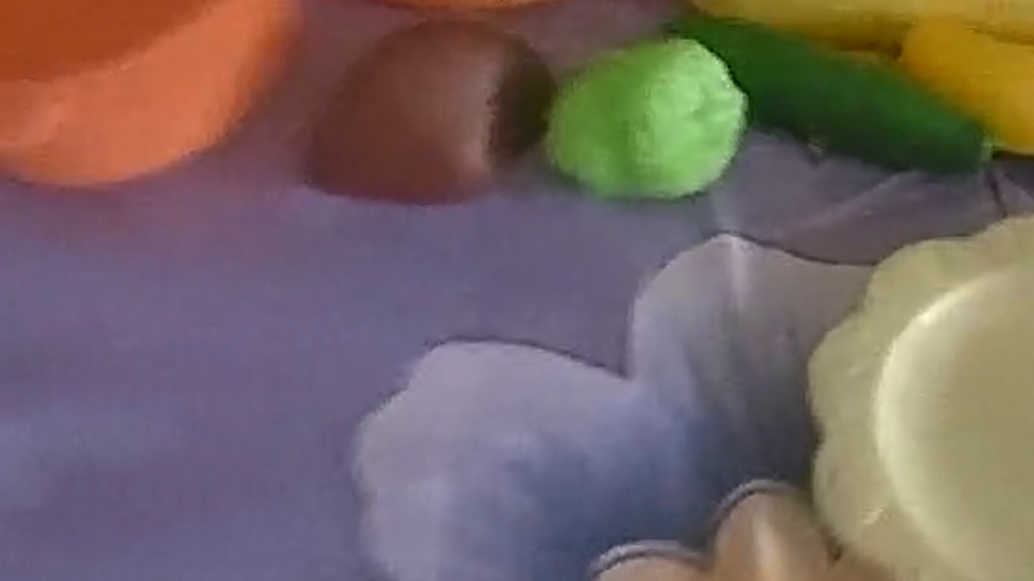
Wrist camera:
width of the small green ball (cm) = 3.8
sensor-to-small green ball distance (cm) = 26.9
